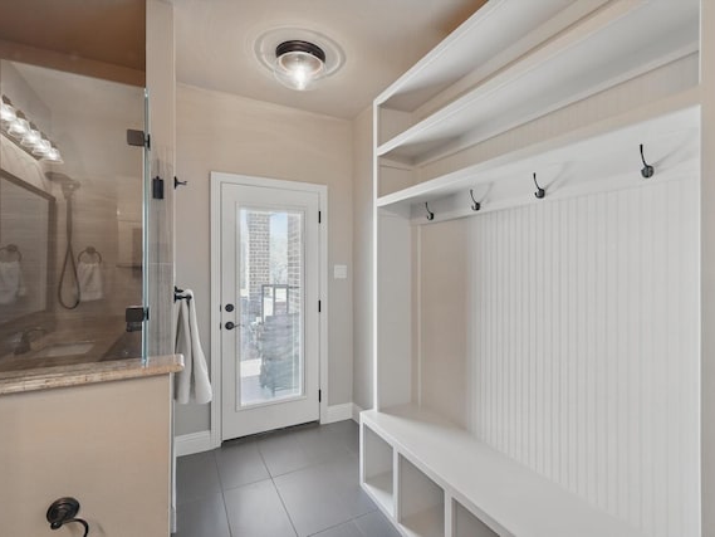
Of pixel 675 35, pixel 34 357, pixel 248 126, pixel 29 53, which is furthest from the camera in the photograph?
pixel 248 126

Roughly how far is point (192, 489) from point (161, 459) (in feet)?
3.62

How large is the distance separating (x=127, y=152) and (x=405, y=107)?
157 centimetres

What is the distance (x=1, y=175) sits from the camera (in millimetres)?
1532

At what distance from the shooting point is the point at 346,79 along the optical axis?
2544 millimetres

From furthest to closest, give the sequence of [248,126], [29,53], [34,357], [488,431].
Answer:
[248,126], [29,53], [488,431], [34,357]

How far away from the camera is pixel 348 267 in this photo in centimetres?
328

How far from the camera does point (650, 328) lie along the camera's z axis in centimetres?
117

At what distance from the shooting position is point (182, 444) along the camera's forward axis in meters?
2.62

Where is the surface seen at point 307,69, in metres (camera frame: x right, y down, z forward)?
(-0.31, -1.22, 2.24)

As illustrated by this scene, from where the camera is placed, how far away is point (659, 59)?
3.76ft

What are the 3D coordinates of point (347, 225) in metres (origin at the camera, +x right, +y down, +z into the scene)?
(-0.09, -0.38, 3.27)

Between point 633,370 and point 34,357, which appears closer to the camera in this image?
point 633,370

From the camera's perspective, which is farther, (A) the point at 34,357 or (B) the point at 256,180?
(B) the point at 256,180

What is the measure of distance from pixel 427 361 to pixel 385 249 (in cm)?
74

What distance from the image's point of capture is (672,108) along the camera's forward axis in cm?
88

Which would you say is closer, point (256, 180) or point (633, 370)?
point (633, 370)

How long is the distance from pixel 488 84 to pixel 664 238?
85 centimetres

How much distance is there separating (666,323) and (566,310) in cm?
35

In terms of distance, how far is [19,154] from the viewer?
156 cm

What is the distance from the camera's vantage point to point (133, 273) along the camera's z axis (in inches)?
69.2

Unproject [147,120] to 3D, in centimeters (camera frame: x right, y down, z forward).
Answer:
(-96, -68, 169)

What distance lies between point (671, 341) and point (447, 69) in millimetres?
1550
